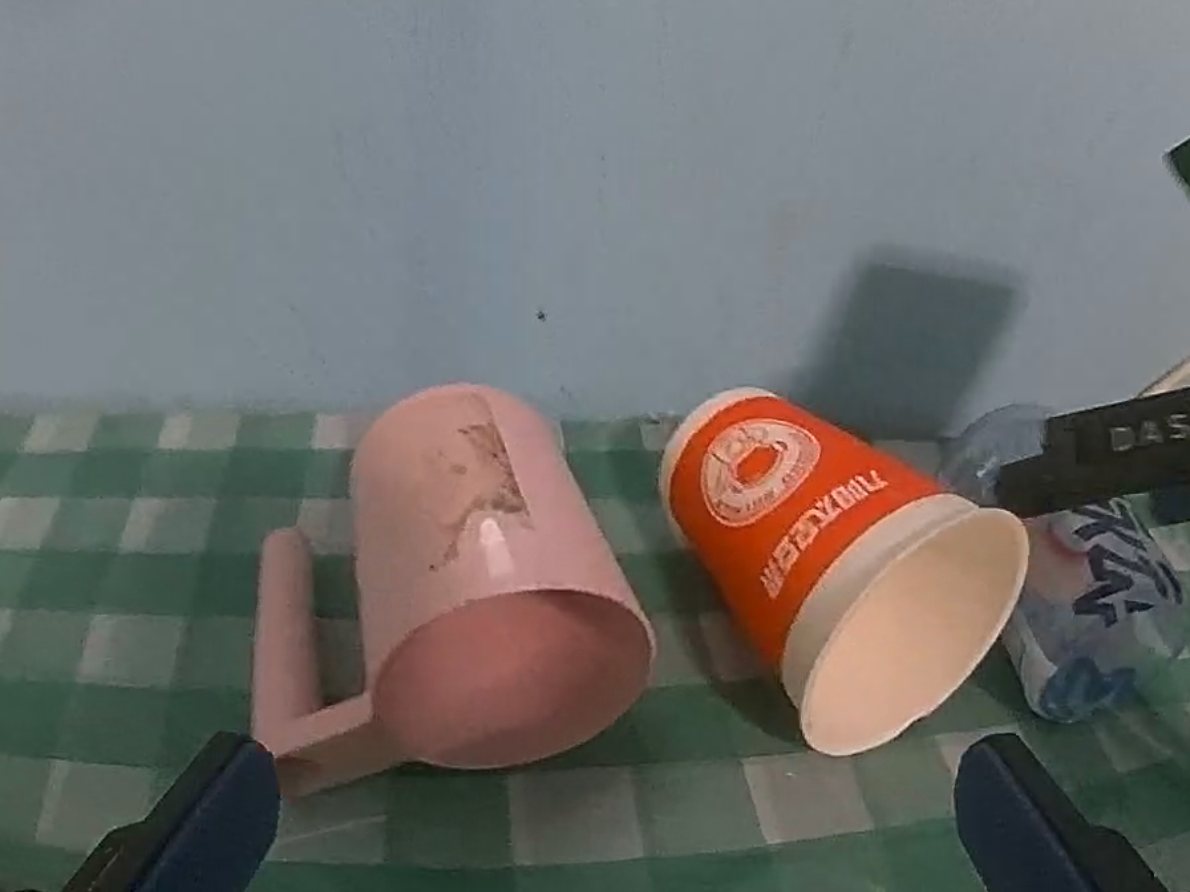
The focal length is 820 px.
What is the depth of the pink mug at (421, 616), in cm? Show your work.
Physical span: about 9.3 cm
Edge pixels: (350, 471), (494, 766)
Span in the image = sqrt((494 - 350)^2 + (766 - 471)^2) = 328 px
Depth = focal length * physical span / span in the image = 820 * 9.3 / 328 = 23.3 cm
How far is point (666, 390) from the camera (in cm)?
34.7
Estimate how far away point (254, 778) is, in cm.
9.7
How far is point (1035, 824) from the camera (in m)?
0.08
